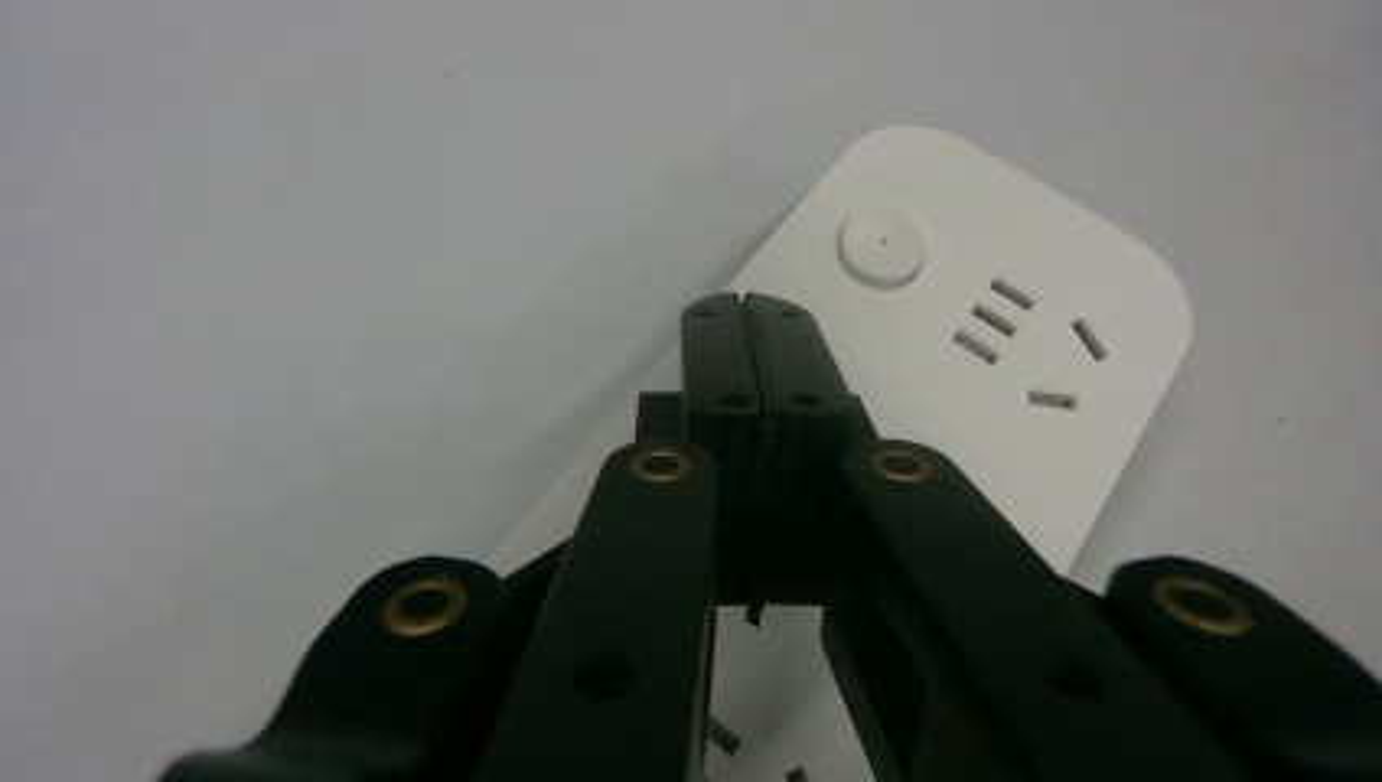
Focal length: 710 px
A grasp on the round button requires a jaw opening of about 14 millimeters.
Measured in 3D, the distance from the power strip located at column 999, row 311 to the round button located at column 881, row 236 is 23 millimeters.
